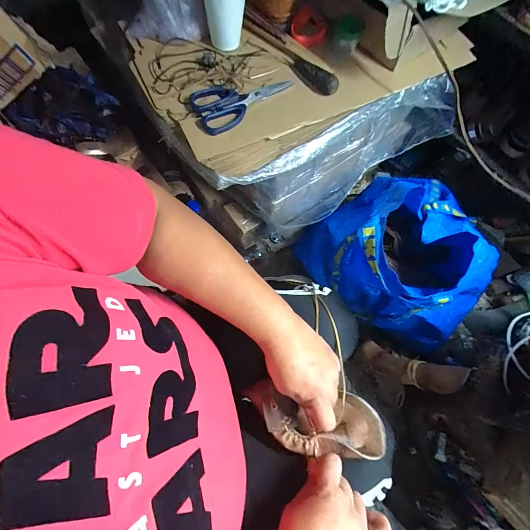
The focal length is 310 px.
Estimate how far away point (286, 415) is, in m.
0.351
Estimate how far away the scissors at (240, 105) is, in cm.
50.8
